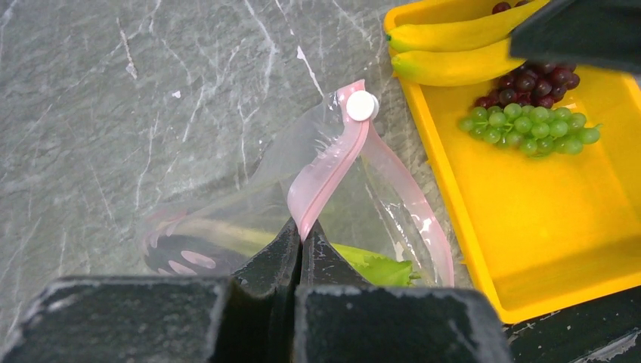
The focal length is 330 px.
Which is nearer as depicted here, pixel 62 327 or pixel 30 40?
pixel 62 327

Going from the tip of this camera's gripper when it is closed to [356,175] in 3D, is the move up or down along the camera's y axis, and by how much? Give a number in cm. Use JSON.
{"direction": "up", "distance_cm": 2.7}

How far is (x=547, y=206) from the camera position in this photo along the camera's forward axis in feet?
1.308

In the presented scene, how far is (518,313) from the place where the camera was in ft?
1.044

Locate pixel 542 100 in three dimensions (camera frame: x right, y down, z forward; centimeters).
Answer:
(26.9, -10.0, 39.1)

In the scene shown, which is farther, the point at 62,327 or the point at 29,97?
the point at 29,97

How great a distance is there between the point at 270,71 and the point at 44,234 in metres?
0.356

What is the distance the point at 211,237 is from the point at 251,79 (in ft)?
0.710

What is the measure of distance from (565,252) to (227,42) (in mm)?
513

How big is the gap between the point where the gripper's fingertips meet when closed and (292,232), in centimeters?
3.3

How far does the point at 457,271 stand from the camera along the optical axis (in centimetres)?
38.7

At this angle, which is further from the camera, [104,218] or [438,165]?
[104,218]

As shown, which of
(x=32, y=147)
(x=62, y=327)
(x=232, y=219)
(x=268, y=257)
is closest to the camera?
(x=62, y=327)

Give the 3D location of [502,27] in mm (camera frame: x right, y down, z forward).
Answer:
(200, -170, 353)

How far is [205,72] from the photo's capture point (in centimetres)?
44.7

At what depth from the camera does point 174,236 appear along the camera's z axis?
0.395m

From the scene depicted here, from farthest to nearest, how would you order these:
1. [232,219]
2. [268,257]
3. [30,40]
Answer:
[30,40]
[232,219]
[268,257]

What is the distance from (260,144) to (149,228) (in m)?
0.173

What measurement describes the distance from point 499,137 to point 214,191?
1.175ft

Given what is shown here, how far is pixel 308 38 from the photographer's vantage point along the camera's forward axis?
0.454 metres

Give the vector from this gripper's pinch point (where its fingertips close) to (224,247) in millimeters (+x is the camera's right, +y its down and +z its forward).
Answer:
(-106, 58, 234)

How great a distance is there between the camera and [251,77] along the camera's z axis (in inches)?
17.48

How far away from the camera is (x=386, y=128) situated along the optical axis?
1.395 ft

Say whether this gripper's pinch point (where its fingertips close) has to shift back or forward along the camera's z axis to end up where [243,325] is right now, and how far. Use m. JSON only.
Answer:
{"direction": "back", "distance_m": 0.107}

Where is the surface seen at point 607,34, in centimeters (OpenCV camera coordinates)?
(11.0, -5.7, 12.4)

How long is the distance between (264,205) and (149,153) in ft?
0.556

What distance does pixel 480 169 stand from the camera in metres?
0.409
